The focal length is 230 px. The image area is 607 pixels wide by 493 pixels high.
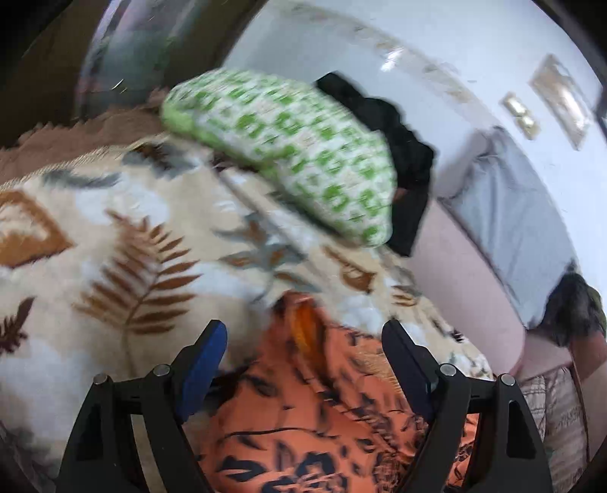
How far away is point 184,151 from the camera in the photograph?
1.154ft

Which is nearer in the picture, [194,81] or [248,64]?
[194,81]

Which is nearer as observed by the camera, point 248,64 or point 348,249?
point 348,249

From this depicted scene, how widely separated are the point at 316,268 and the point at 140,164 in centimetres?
32.7

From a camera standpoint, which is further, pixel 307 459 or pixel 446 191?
pixel 446 191

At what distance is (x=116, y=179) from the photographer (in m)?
0.23

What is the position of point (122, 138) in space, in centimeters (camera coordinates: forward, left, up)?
(26.8, 31.0, 21.0)

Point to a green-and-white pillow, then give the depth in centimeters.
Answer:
(296, 151), 34.8 centimeters

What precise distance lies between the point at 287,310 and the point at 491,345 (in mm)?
696

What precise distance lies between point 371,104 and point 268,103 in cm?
25.0

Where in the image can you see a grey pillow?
(508, 212)

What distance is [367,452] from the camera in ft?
0.49

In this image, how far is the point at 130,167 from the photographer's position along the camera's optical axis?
0.26 metres

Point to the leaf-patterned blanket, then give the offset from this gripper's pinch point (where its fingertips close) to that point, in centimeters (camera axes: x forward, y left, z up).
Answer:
(113, 247), offset (5.3, 19.7, 5.0)

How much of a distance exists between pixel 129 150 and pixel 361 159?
400mm

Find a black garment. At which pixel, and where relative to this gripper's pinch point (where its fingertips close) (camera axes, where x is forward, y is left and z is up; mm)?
[398,137], offset (338, -231, 333)

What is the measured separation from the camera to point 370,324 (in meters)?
0.34

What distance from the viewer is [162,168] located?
298mm

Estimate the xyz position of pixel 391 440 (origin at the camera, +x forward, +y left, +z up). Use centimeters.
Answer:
(17.3, -9.0, -18.2)

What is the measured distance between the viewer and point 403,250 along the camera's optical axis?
49.6 cm

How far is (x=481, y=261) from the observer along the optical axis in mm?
536
